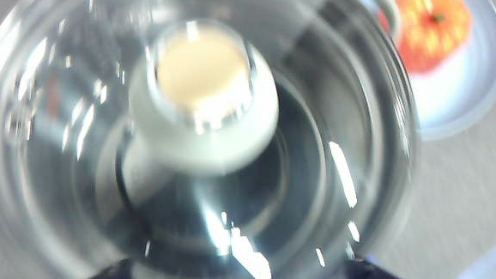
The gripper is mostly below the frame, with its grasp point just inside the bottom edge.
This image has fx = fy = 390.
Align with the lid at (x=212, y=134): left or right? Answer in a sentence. Aligning the TCP with the lid at (x=212, y=134) requires a shift to the left.
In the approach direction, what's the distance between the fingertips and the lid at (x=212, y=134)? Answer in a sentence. Looking down the gripper's axis, the fingertips are behind the lid at (x=212, y=134) by 0.056 m.
